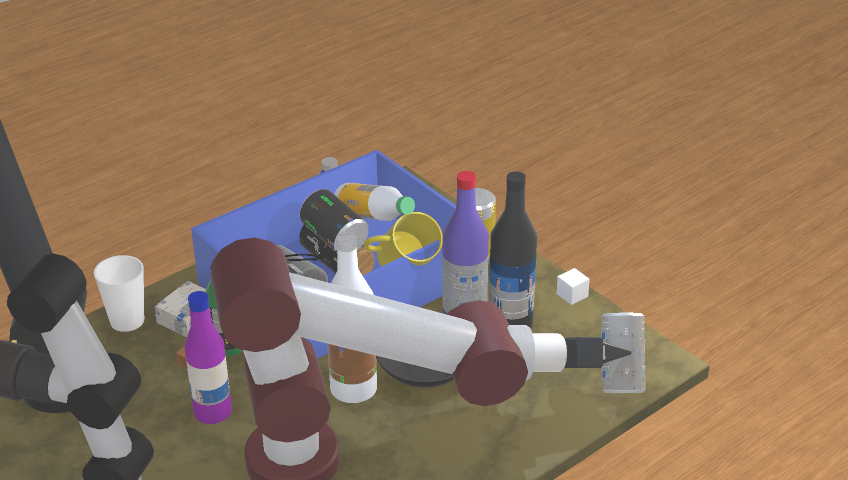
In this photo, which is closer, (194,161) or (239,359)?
(239,359)

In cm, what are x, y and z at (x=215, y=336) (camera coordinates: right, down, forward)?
(-31.6, 14.6, 212.8)

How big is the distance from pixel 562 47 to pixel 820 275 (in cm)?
138.3

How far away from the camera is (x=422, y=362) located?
2038 mm

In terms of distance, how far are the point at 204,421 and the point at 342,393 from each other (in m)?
0.221

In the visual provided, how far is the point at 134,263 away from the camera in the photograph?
237.6 centimetres

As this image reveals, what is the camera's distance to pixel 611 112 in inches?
172.77

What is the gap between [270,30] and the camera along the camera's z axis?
15.879 ft

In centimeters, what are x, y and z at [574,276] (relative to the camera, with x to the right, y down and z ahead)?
(26.1, 6.3, 243.9)

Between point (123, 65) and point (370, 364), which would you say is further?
point (123, 65)

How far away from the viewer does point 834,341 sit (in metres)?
3.501

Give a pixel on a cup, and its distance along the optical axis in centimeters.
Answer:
[122, 291], 232.5 centimeters

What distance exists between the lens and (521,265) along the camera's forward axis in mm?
2280

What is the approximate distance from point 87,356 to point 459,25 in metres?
3.194

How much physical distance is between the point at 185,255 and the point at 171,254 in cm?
3.9

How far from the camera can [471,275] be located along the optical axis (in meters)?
2.295

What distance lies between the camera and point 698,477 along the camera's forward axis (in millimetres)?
3131

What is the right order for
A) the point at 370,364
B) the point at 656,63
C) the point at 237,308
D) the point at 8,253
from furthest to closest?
the point at 656,63 → the point at 370,364 → the point at 8,253 → the point at 237,308
